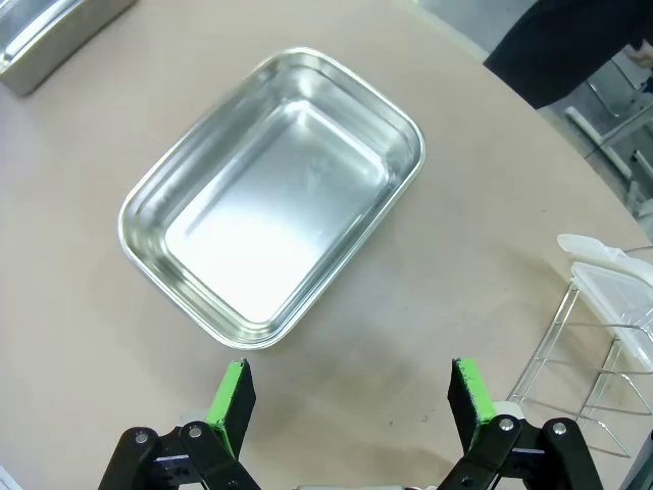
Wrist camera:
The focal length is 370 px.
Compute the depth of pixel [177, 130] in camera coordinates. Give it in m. Estimated at 0.272 m.
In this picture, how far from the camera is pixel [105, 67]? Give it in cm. About 27.5 cm from the camera.
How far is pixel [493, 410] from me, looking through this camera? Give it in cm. Somewhere near 10.5 cm.
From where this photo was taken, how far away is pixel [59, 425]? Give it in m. Depth: 0.222 m.
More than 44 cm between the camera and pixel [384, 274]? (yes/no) no
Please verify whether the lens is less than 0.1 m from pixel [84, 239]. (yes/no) no
